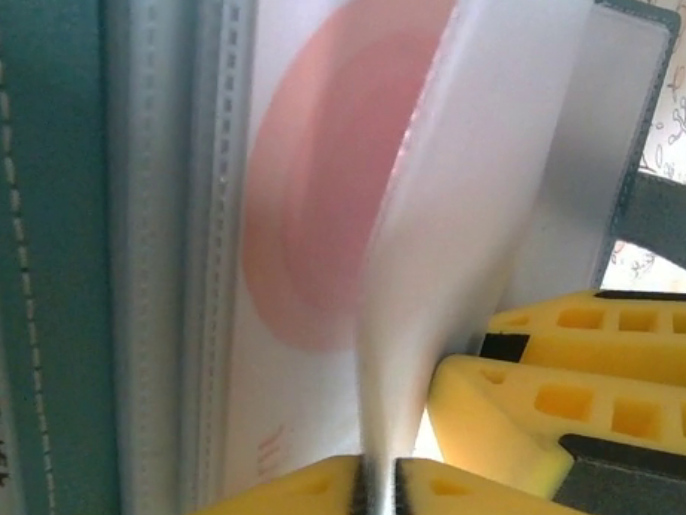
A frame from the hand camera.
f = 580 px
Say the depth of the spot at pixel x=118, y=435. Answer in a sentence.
The distance between the lens and the spot at pixel x=118, y=435 is 77 mm.

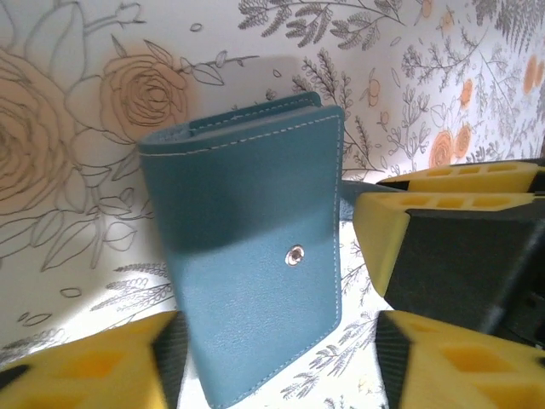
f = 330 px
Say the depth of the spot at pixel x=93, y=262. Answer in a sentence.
The distance between the lens and the spot at pixel x=93, y=262 is 98 mm.

